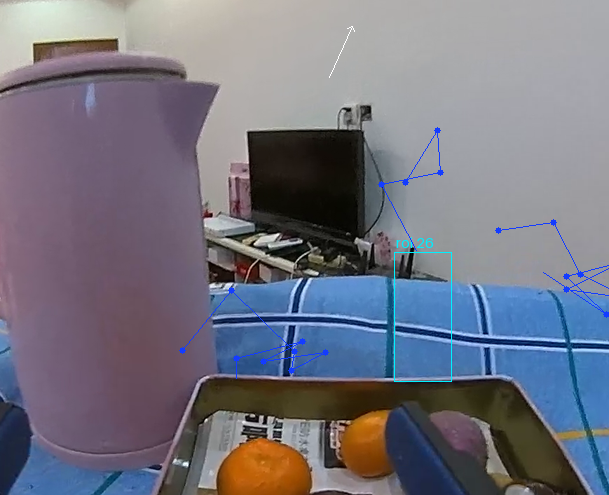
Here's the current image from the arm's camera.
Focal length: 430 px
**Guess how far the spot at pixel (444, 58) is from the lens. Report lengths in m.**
1.460

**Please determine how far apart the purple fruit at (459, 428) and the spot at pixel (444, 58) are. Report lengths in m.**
1.570

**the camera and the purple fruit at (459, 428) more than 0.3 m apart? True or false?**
false

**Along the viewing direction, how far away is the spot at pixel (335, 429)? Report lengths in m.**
0.251

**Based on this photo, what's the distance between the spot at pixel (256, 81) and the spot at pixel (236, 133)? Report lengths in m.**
0.378

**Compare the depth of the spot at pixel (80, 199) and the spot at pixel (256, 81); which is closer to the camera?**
spot at pixel (80, 199)

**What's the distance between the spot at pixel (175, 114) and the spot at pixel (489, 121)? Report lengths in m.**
1.440

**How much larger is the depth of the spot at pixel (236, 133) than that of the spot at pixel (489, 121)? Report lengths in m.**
1.193

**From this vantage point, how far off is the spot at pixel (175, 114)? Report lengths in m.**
0.200

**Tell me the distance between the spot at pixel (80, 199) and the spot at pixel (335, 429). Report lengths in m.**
0.198

